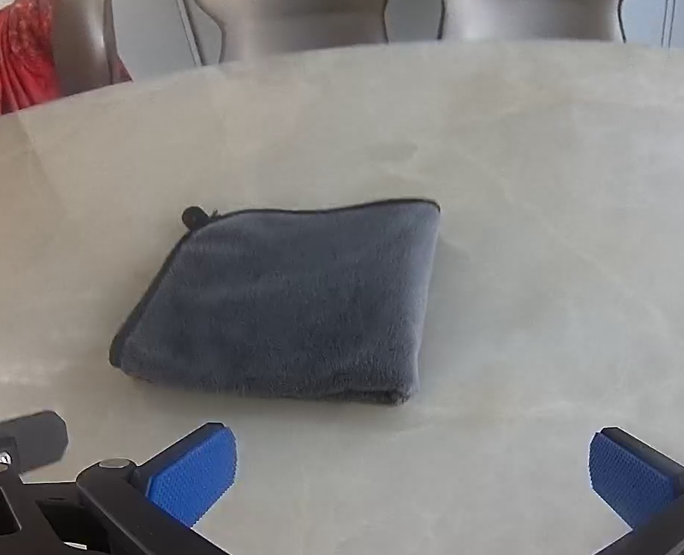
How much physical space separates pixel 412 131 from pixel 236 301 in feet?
0.799

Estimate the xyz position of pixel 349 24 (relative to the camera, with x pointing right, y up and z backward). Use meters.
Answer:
(0.002, 0.537, -1.097)

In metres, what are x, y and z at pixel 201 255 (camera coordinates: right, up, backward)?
(-0.096, 0.016, -0.374)

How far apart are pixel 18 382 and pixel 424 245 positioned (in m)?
0.316

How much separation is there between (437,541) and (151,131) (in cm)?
53.0

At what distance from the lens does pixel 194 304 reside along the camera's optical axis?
1.124ft

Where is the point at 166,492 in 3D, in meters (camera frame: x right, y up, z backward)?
(-0.034, -0.040, -0.096)

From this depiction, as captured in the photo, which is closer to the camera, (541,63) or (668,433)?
(668,433)

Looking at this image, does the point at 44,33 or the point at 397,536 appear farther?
the point at 44,33

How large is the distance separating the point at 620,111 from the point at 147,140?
49.2 centimetres

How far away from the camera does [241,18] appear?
1130 mm

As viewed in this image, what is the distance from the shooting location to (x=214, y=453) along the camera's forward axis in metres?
0.120

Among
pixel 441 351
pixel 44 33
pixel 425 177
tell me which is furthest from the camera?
pixel 44 33

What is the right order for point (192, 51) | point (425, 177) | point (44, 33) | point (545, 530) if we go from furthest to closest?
point (192, 51) → point (44, 33) → point (425, 177) → point (545, 530)

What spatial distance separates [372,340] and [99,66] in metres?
0.990

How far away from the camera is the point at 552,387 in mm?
285

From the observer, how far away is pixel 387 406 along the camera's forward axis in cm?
29.7

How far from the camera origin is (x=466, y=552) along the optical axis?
0.765 feet

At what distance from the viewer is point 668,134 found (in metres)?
0.432

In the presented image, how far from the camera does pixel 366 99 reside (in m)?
0.547

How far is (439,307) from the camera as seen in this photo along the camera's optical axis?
338 mm

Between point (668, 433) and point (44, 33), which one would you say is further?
point (44, 33)

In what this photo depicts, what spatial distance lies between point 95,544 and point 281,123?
50.3cm
